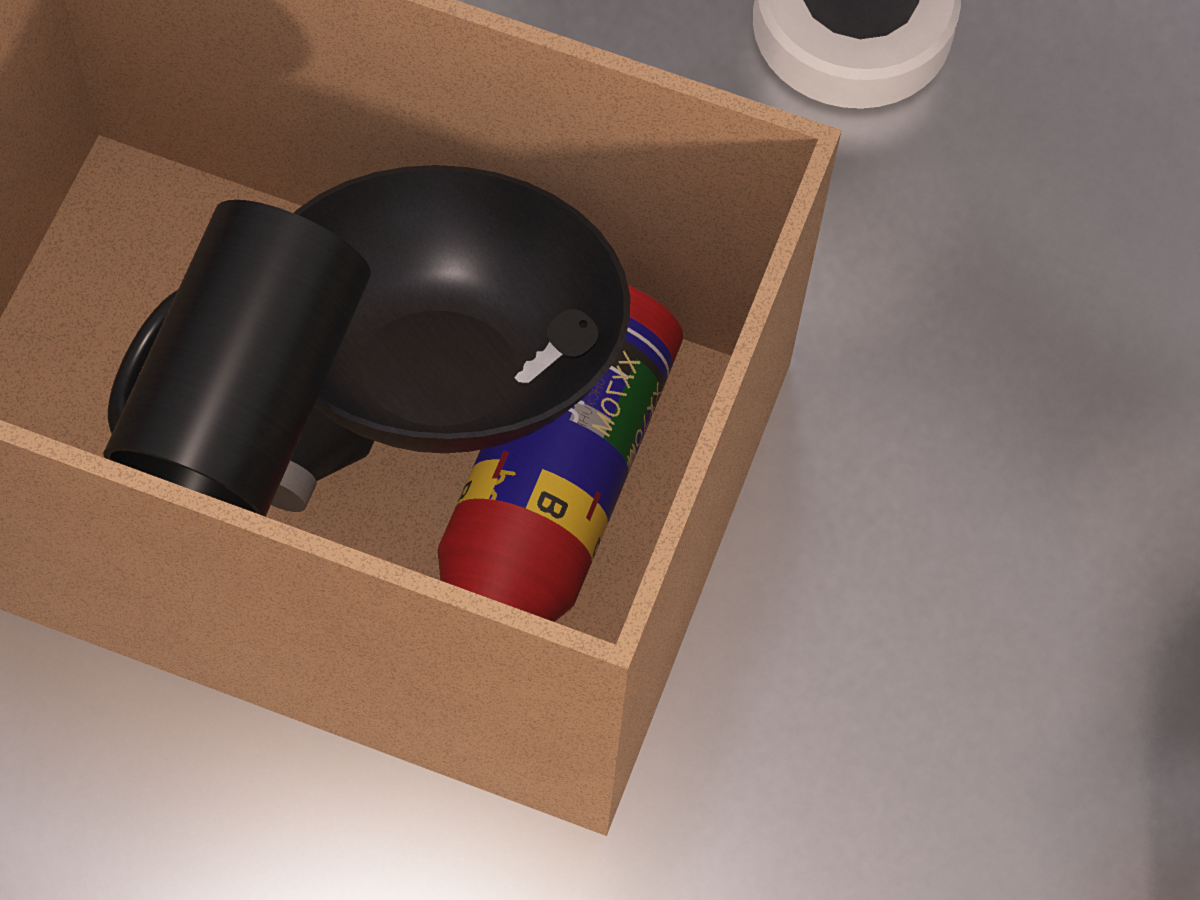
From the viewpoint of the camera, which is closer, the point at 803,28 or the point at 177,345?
the point at 177,345

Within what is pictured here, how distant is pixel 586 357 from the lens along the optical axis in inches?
47.06

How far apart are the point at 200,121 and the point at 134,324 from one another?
0.346 feet

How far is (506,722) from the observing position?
1136 millimetres

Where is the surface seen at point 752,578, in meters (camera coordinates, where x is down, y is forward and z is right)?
(0.062, 1.283, 0.073)

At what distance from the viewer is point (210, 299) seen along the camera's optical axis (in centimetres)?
108.2

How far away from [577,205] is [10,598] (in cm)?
32.0

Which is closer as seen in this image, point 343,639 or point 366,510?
point 343,639

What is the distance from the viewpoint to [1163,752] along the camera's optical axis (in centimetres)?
125.3

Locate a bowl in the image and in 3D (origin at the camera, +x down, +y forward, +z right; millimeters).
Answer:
(464, 306), at (-66, 1239, -63)

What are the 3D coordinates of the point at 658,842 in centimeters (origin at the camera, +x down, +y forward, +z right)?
(18.0, 122.6, 2.7)

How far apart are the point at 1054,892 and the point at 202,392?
0.457m

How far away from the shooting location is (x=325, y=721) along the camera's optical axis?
1.230 meters

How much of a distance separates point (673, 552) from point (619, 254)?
269 mm

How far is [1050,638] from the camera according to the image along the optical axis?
1275 mm

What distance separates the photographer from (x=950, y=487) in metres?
1.307

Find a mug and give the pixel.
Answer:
[236,355]

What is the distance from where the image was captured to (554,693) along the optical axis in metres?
1.082
